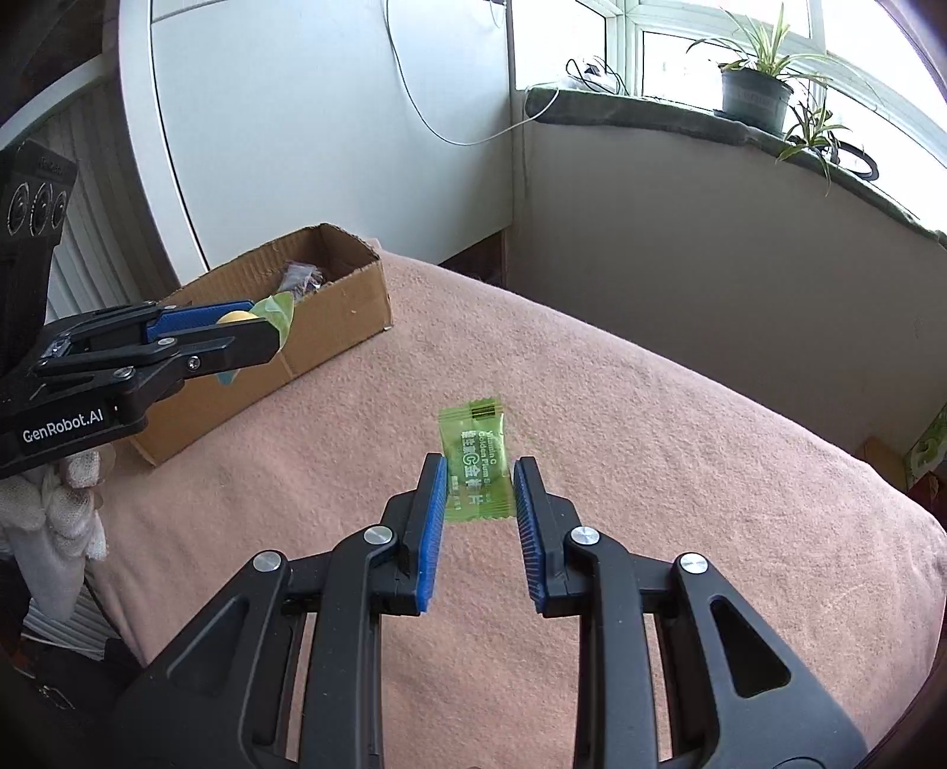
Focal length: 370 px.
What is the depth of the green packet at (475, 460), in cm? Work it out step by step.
Physical size ≈ 4.4 cm
Endpoints: (470, 401), (480, 518)
Size in the image = √((480 − 470)² + (518 − 401)²) = 117 px
Distance = focal length × physical size ÷ size in the image = 370 × 4.4 ÷ 117 = 13.9 cm
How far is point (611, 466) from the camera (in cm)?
20.1
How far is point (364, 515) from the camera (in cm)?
18.7
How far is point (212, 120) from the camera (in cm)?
24.5
